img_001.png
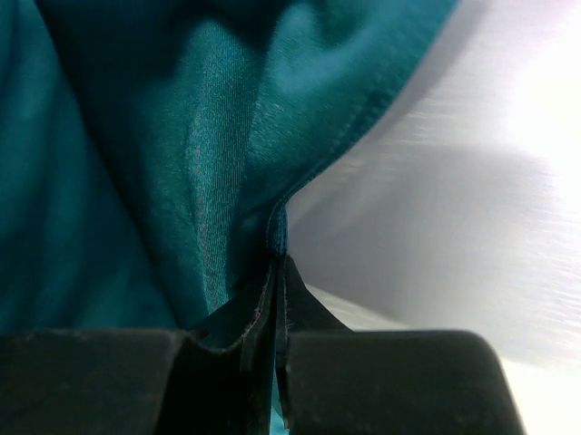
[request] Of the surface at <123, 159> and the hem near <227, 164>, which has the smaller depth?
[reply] hem near <227, 164>
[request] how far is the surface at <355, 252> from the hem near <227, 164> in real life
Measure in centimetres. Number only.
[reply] 5.7
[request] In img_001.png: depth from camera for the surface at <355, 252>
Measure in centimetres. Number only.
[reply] 12.9
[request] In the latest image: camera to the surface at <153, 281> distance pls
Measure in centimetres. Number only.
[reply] 18.1
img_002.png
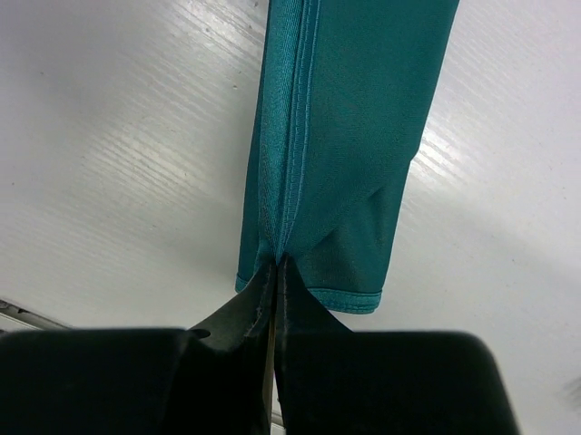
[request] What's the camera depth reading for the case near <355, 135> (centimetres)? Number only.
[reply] 16.8
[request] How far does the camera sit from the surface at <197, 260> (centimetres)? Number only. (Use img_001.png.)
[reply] 16.0
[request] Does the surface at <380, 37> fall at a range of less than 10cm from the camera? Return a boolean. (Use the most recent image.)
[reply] False
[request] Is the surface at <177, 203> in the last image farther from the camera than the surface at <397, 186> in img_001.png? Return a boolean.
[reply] True
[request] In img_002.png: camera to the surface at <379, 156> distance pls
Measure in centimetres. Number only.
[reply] 17.3
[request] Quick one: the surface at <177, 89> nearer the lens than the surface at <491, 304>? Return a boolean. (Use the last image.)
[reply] True
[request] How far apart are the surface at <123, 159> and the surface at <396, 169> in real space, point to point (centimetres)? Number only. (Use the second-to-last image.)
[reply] 11.7
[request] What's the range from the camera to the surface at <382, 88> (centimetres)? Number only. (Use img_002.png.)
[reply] 16.5
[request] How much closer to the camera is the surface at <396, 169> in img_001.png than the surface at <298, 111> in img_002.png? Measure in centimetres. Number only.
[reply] 5.0
